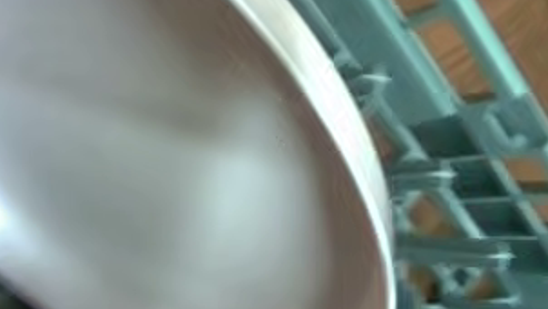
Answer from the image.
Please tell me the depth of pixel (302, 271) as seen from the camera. About 16.4 cm.
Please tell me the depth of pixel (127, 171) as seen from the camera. About 18.4 cm.
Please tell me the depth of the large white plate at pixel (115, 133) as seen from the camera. About 17.7 cm.
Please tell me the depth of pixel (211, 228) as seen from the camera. About 18.0 cm.
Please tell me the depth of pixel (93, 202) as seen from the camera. About 19.9 cm.
